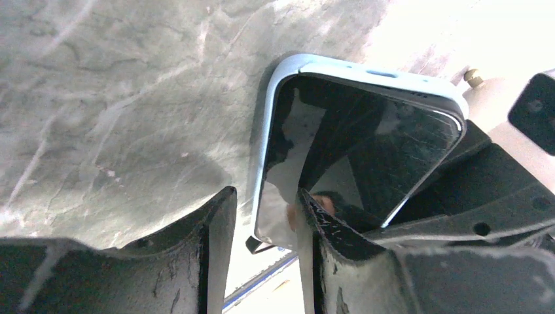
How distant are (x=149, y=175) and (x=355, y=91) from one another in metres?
0.084

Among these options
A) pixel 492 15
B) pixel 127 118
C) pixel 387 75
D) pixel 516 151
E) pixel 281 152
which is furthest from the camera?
pixel 492 15

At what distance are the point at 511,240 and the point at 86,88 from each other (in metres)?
0.206

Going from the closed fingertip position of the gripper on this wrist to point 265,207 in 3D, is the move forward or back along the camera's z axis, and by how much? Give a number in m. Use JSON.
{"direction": "forward", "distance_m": 0.024}

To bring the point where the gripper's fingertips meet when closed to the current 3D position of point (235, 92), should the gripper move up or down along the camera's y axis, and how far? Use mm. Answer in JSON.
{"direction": "up", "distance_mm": 42}

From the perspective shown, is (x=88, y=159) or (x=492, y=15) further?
(x=492, y=15)

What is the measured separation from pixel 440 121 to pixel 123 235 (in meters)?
0.138

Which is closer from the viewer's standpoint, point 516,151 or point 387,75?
point 387,75

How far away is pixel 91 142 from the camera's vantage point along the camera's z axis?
77 mm

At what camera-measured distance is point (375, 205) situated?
150 mm

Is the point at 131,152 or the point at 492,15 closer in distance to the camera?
the point at 131,152

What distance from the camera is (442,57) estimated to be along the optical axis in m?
0.285

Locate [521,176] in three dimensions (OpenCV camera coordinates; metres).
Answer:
(0.146, 0.010, 0.167)

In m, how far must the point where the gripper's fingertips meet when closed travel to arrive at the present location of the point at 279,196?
0.019

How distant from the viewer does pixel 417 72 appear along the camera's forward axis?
262 millimetres

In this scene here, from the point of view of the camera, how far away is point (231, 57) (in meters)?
0.091

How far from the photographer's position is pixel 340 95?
113 millimetres

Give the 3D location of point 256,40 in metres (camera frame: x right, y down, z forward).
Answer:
(-0.007, -0.039, 0.093)

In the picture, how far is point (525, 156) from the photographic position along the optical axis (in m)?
0.180

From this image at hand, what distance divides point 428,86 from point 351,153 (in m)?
0.042

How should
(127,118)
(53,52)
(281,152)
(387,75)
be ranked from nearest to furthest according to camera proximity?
(53,52), (127,118), (387,75), (281,152)

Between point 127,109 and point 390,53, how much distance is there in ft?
0.537

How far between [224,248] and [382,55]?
5.75 inches

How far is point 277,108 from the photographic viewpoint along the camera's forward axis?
0.391ft

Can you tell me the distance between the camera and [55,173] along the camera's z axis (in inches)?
2.99

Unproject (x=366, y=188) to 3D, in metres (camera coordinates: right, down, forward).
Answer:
(0.046, 0.015, 0.144)

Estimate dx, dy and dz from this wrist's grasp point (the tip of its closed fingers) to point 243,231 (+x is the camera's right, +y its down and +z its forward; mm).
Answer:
(-22, 44, 88)
